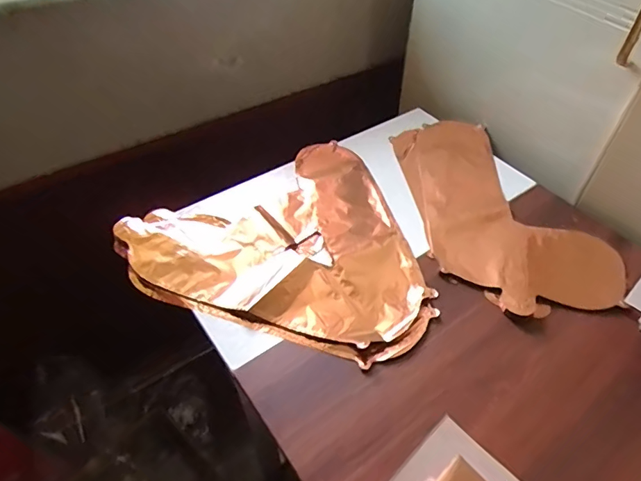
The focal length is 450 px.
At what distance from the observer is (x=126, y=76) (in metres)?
0.85

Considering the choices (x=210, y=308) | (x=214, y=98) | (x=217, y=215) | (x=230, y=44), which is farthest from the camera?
(x=214, y=98)

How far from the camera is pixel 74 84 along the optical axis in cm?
79.9

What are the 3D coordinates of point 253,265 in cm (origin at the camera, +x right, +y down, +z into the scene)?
(-9.0, 3.3, 61.5)

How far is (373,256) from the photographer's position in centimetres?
63.2

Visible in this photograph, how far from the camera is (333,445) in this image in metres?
0.46

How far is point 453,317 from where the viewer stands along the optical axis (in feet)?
1.86

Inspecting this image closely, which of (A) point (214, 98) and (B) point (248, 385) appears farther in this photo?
(A) point (214, 98)

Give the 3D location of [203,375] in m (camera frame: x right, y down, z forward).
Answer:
(-0.331, 0.384, 1.298)

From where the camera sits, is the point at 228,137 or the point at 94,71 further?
the point at 228,137

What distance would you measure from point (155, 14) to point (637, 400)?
83.3 centimetres

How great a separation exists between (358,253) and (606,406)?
345 mm

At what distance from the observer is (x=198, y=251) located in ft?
2.08

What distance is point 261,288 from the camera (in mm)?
585

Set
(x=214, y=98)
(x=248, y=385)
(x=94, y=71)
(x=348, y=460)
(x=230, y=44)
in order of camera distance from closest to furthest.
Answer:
(x=348, y=460)
(x=248, y=385)
(x=94, y=71)
(x=230, y=44)
(x=214, y=98)

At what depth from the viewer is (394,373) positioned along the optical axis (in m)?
0.52

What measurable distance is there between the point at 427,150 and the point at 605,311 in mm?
384

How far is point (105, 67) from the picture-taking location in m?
0.79

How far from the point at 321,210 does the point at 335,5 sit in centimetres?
58.3

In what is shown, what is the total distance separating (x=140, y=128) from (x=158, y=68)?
0.19 metres

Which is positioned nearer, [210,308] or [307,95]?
[210,308]

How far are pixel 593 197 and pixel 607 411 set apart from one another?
0.47m

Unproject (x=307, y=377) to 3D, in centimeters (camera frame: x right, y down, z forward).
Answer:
(-1.4, 15.7, 51.7)
